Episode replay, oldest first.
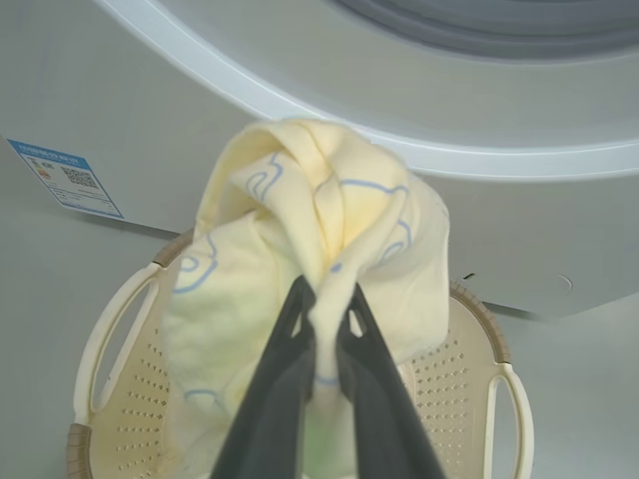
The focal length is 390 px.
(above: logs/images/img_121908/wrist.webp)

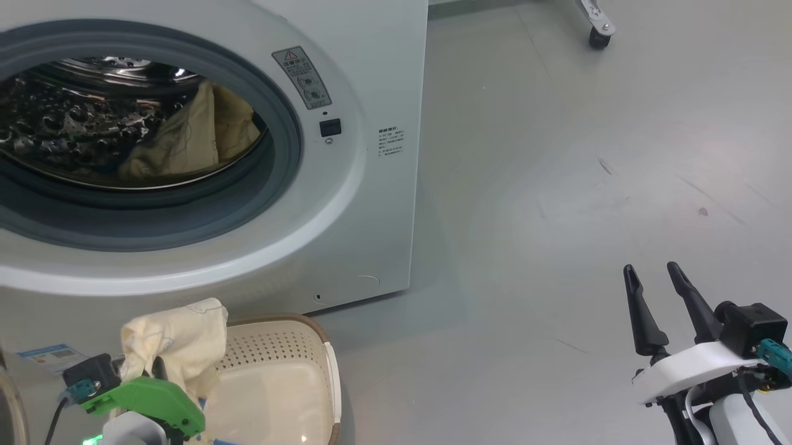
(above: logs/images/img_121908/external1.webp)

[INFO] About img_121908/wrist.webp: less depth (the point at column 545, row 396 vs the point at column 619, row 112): The point at column 619, row 112
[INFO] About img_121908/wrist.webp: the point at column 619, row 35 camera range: 176 millimetres
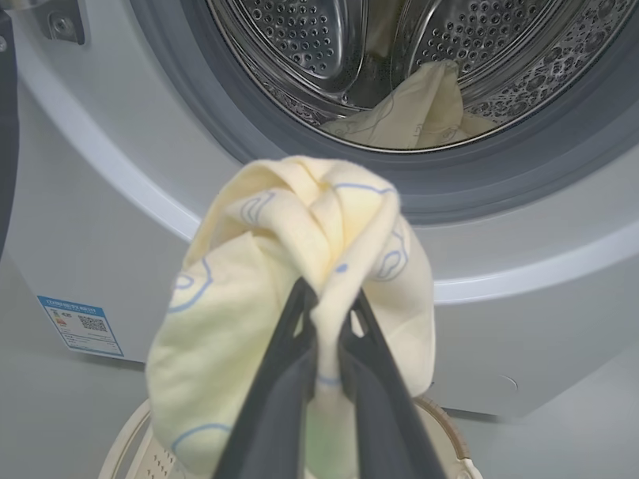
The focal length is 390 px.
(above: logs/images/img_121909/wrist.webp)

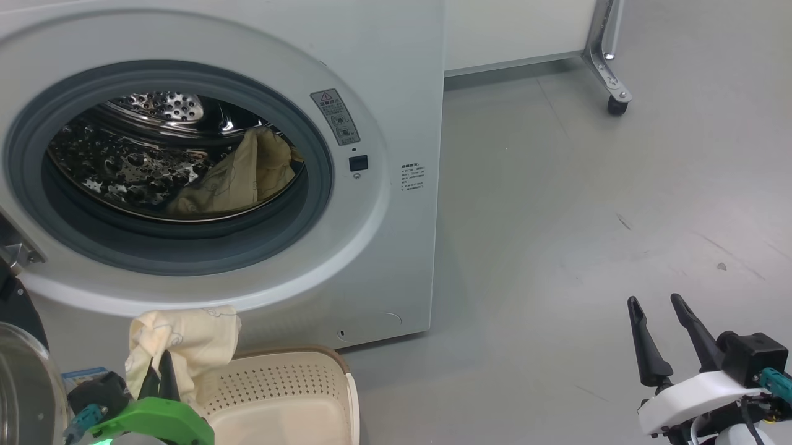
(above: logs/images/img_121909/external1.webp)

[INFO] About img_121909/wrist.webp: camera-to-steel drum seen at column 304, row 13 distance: 509 millimetres
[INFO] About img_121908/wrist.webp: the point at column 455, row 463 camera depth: 312 millimetres
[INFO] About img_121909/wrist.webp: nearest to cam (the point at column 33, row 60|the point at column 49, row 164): The point at column 33, row 60
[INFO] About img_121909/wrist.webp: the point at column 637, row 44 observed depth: 235 millimetres
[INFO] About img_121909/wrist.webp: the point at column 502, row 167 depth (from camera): 283 millimetres
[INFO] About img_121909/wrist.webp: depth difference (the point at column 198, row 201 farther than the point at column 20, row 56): 86 millimetres
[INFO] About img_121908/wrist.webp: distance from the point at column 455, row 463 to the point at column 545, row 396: 216 millimetres
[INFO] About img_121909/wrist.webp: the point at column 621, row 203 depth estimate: 285 millimetres
